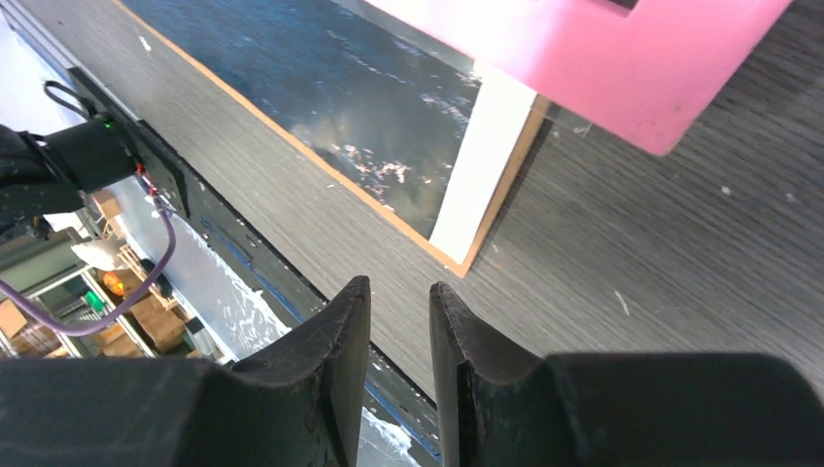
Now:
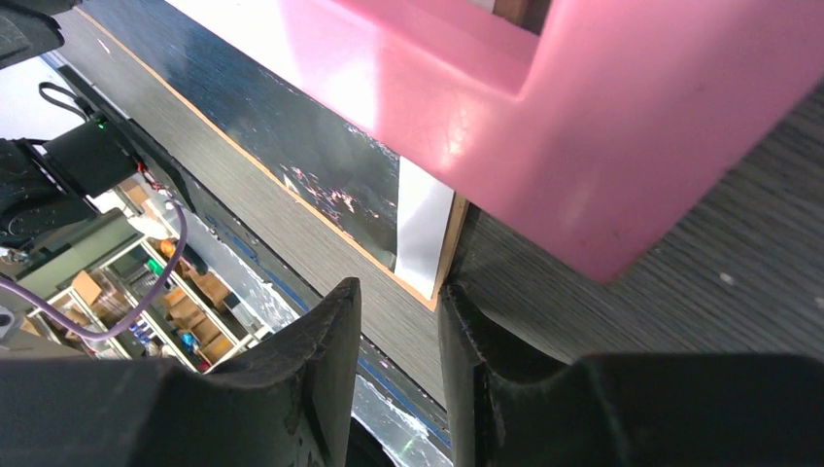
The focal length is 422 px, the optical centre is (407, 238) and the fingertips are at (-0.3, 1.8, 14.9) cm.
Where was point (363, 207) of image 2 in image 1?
[416, 175]
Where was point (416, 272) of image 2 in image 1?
[453, 236]
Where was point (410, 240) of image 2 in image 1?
[455, 202]
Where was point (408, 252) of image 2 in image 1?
[451, 214]
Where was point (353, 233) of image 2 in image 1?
[395, 206]
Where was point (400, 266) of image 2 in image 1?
[437, 232]
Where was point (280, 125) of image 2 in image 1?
[348, 104]
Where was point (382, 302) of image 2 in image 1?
[398, 286]
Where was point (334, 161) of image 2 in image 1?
[397, 133]
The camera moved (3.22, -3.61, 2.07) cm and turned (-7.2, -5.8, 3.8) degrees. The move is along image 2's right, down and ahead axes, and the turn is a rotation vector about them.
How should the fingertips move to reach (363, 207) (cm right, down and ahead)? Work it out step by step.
Same point in image 1: (416, 175)
Lens distortion: small
Corrected for the turn = (416, 175) rotated by (7.2, 5.8, -3.8) degrees = (454, 117)
Parallax in x = 454 - 363 = 91 px
Pixels from centre = 454 - 407 = 47 px
Depth = (focal length · move right - pixels from centre · move ahead) / parallax = (422 · 3.22 - 47 · 2.07) / 91 = (1358.84 - 97.29) / 91 = 1261.55 / 91 = 13.9 cm
Right of the camera = (x - centre x) · depth / focal length = (363 - 407) · 13.9 / 422 = -1.4 cm
Down from the camera = (y - centre y) · depth / focal length = (207 - 238) · 13.9 / 422 = -1.0 cm
From the fingertips = (right, down, depth) - fingertips = (-1.4, -1.0, 13.9) - (-0.3, 1.8, 14.9) = (-1.1, -2.8, -1.0) cm
Is that point where the fingertips would close? no
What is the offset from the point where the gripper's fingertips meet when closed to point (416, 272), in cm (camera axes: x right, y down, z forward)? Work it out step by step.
Same point in image 1: (453, 236)
Lens distortion: small
Corrected for the turn = (453, 236) rotated by (7.2, 5.8, -3.8) degrees = (495, 178)
Parallax in y = 178 - 272 = -94 px
Pixels from centre = 178 - 238 = -60 px
Depth = (focal length · move down - pixels from centre · move ahead) / parallax = (422 · (-3.61) - (-60) · 2.07) / (-94) = (-1523.42 - (-124.2)) / (-94) = -1399.22 / (-94) = 14.9 cm
Right of the camera = (x - centre x) · depth / focal length = (416 - 407) · 14.9 / 422 = 0.3 cm
Down from the camera = (y - centre y) · depth / focal length = (272 - 238) · 14.9 / 422 = 1.2 cm
From the fingertips = (right, down, depth) - fingertips = (0.3, 1.2, 14.9) - (-0.3, 1.8, 14.9) = (0.6, -0.6, 0.0) cm
Is that point where the fingertips would close? yes
